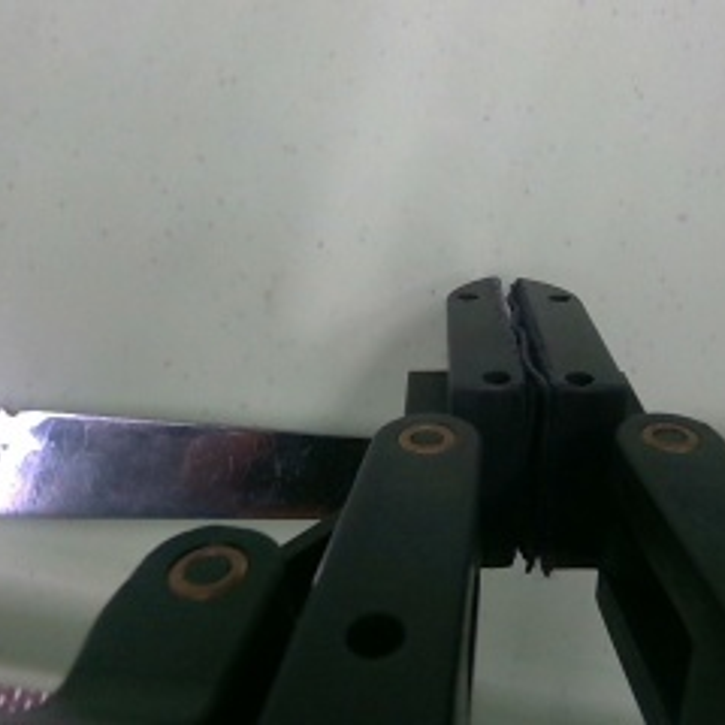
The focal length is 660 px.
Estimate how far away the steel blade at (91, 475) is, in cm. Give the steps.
Actual size ~ 1.4 cm
Opposite edges: (89, 515), (95, 418)
Apparent size = sqrt((95 - 89)**2 + (515 - 418)**2) = 97 px
Distance = focal length * actual size / apparent size = 660 * 1.4 / 97 = 9.5 cm
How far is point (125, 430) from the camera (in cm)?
9.6
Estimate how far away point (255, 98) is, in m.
0.100
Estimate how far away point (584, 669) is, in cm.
11.7
